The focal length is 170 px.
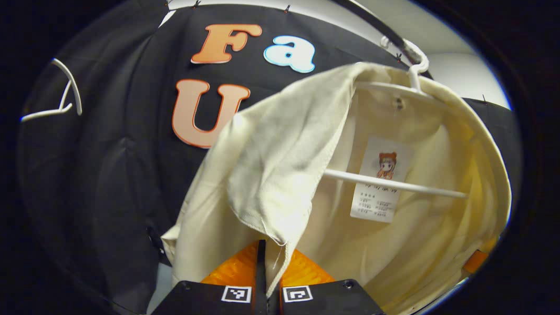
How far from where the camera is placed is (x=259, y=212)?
0.101 meters

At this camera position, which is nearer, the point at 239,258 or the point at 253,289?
the point at 253,289

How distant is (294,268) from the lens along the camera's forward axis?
0.089 metres

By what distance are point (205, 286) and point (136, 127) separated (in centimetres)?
81.7

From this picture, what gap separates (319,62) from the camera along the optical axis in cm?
63.6

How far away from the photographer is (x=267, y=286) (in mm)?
70

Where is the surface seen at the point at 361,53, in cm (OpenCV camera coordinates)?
(42.8, -60.6, 63.1)

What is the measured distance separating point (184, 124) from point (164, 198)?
16.50 inches

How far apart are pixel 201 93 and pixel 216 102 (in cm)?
8.6

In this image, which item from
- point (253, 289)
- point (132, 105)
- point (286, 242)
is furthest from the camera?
point (132, 105)

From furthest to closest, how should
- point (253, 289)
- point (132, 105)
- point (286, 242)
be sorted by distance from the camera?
1. point (132, 105)
2. point (286, 242)
3. point (253, 289)

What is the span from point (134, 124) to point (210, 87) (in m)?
0.407

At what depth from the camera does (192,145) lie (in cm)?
62.9

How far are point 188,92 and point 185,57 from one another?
0.223 m

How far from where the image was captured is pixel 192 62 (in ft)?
1.847

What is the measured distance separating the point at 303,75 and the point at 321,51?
0.198 metres

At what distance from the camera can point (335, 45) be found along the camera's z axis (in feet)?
2.045

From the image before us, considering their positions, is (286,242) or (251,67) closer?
(286,242)

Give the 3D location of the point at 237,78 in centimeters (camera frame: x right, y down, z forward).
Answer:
(-16.9, -37.2, 60.8)

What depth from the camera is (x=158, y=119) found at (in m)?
0.599

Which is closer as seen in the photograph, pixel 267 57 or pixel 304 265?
pixel 304 265

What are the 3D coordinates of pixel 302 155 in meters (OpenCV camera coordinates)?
(0.015, -0.002, 0.115)

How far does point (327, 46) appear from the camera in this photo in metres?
0.623
